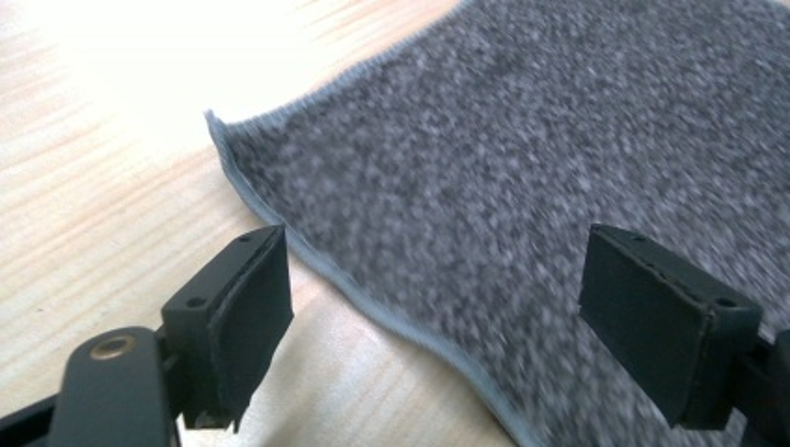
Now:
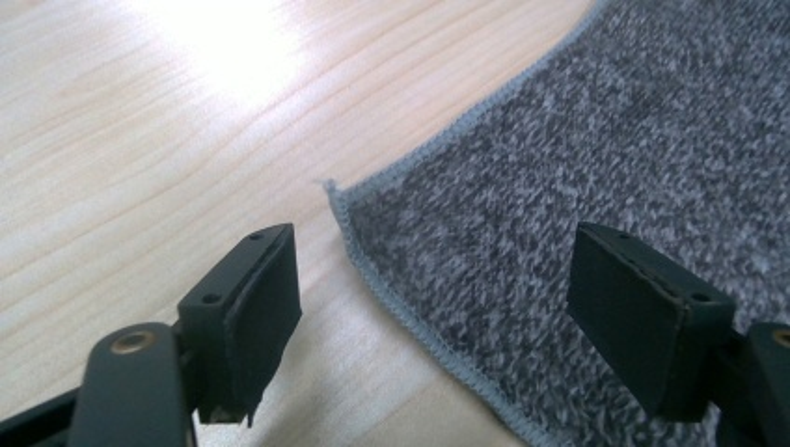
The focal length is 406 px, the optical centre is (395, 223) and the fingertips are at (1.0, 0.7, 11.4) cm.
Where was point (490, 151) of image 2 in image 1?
[368, 100]
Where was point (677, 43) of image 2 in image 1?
[540, 18]
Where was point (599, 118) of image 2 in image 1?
[464, 74]
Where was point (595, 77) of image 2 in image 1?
[463, 41]
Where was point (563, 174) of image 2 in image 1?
[429, 117]
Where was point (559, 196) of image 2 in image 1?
[424, 134]
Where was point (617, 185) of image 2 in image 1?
[474, 125]
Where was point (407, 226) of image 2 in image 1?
[288, 157]
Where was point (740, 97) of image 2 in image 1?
[589, 61]
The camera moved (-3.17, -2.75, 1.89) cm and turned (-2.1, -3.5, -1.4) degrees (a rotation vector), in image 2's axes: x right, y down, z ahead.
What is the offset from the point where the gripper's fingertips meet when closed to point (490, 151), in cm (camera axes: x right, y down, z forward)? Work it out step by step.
Match in image 1: (368, 100)
Lens distortion: small
With the camera's turn undone = (368, 100) rotated by (2.1, 3.5, 1.4) degrees = (396, 83)
Parallax in x = 396 − 490 = -94 px
Pixels from centre = 396 − 395 = 1 px
Depth = (focal length × move right − pixels from centre × move ahead) ÷ parallax = (406 × (-3.17) − 1 × 1.89) ÷ (-94) = (-1287.02 − 1.89) ÷ (-94) = -1288.91 ÷ (-94) = 13.7 cm
Right of the camera = (x − centre x) × depth ÷ focal length = (490 − 395) × 13.7 ÷ 406 = 3.2 cm
Down from the camera = (y − centre y) × depth ÷ focal length = (151 − 223) × 13.7 ÷ 406 = -2.4 cm
Offset = (right, down, depth) − fingertips = (3.2, -2.4, 13.7) − (1.0, 0.7, 11.4) = (2.2, -3.1, 2.3) cm
Would the fingertips close on that exact spot? no
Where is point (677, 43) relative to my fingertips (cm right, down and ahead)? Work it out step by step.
Match in image 1: (540, 18)
Lens distortion: small
With the camera's turn undone = (540, 18) rotated by (2.1, 3.5, 1.4) degrees = (577, -2)
Parallax in x = 577 − 677 = -100 px
Pixels from centre = 577 − 395 = 182 px
Depth = (focal length × move right − pixels from centre × move ahead) ÷ parallax = (406 × (-3.17) − 182 × 1.89) ÷ (-100) = (-1287.02 − 343.98) ÷ (-100) = -1631 ÷ (-100) = 16.3 cm
Right of the camera ≈ 11.5 cm
Down from the camera ≈ -7.3 cm
Offset = (right, down, depth) − fingertips = (11.5, -7.3, 16.3) − (1.0, 0.7, 11.4) = (10.5, -8.0, 4.9) cm
Would the fingertips close on that exact spot? no
